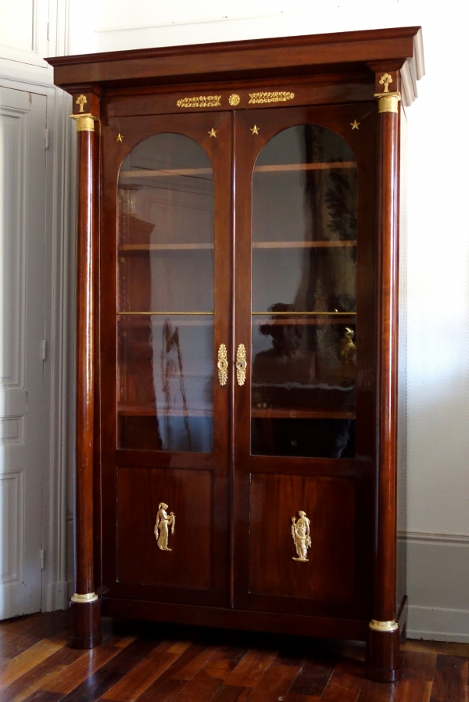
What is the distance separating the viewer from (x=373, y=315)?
8.30 feet

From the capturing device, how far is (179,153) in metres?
2.71

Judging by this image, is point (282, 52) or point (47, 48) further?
point (47, 48)

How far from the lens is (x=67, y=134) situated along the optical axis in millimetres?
3152

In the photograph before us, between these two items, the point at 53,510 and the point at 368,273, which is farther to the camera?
the point at 53,510

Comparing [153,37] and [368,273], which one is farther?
[153,37]

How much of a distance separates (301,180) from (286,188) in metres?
0.06

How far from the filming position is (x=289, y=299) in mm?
2629

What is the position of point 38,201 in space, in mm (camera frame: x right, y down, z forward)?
(-835, -638, 3127)

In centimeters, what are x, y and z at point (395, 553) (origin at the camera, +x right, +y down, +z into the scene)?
(54, 69, 248)

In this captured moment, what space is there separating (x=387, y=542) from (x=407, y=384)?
713 millimetres

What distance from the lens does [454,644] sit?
282 centimetres

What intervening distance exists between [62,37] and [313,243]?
1503 mm

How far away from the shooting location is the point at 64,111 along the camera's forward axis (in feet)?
10.4

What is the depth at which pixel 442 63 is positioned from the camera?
2.89m

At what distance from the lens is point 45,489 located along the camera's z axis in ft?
10.3

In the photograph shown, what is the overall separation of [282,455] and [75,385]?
0.90 metres

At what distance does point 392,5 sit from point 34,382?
213 centimetres

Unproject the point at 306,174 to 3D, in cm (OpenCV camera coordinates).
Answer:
(25, -63, 261)

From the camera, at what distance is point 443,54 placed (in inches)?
114

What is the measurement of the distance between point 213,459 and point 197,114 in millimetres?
1254
